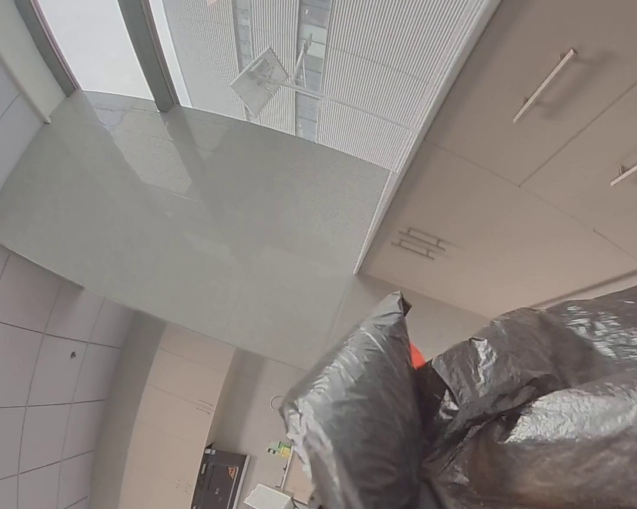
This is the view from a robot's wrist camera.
In this photo, of the spot at (371, 172) and the spot at (485, 155), the more distant one is the spot at (371, 172).
The range from the camera to the spot at (171, 419) is 2.3 m.
Of the spot at (326, 150) and the spot at (461, 245), the one nearer the lens is the spot at (461, 245).
Of the spot at (181, 165) and the spot at (219, 461), the camera is closer to the spot at (181, 165).
From the spot at (171, 419) to the spot at (326, 150) it is 2.4 m.
The segment joining the spot at (219, 461) and the spot at (485, 155) has a length of 3.0 m.
